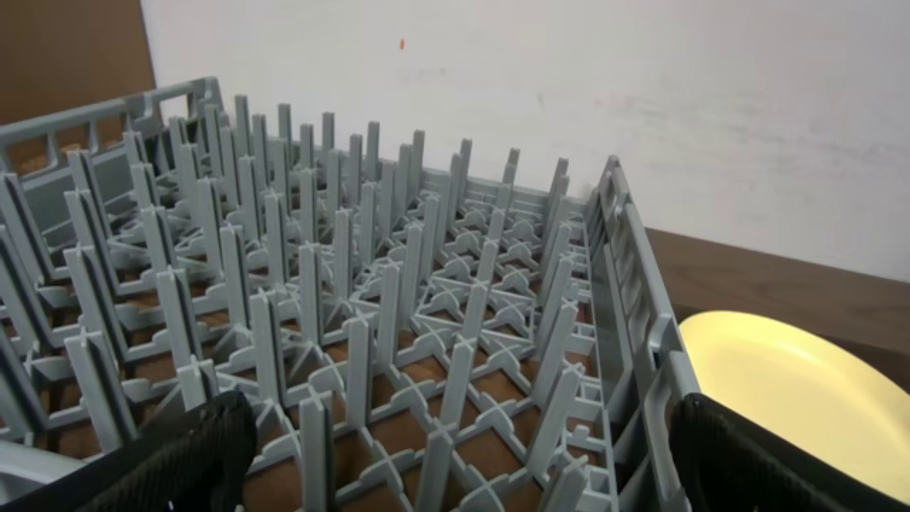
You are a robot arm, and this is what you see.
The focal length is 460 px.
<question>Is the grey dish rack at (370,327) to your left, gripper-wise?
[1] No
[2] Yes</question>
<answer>2</answer>
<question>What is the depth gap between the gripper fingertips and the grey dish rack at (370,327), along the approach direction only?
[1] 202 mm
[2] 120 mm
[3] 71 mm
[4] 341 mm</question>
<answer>2</answer>
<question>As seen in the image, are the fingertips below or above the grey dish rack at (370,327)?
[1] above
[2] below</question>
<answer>2</answer>
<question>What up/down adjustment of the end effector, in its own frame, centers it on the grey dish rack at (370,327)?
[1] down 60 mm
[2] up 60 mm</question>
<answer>1</answer>
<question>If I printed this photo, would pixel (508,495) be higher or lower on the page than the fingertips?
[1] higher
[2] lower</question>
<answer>2</answer>
